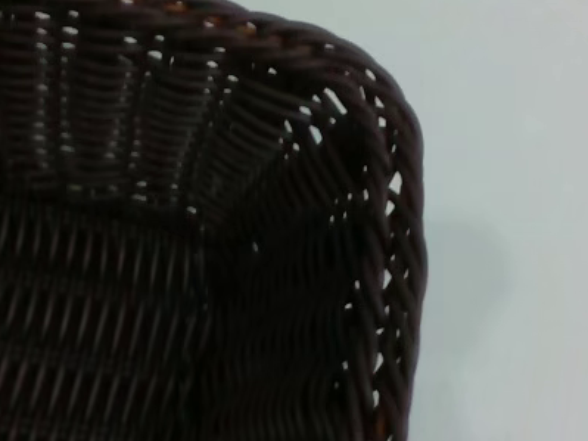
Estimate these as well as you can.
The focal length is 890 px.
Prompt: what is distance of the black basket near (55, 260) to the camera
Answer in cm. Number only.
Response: 30.6

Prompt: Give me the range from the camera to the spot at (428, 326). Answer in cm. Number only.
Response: 33.3

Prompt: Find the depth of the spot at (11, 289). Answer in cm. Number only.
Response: 29.8

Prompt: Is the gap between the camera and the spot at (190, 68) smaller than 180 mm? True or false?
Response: false

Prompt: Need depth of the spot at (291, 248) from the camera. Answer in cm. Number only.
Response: 28.0

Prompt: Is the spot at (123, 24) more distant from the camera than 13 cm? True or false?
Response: true

